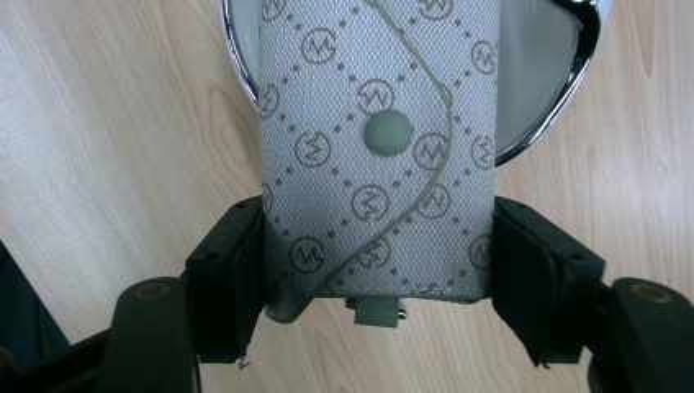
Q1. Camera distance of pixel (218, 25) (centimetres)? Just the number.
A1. 18.5

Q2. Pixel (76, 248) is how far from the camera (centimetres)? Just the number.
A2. 19.5

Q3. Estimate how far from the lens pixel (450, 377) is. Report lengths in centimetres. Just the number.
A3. 26.7

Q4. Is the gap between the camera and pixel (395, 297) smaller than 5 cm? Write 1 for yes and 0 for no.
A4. 0

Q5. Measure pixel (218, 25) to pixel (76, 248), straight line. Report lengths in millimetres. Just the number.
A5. 144

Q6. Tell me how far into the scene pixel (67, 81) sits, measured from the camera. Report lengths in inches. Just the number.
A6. 7.0

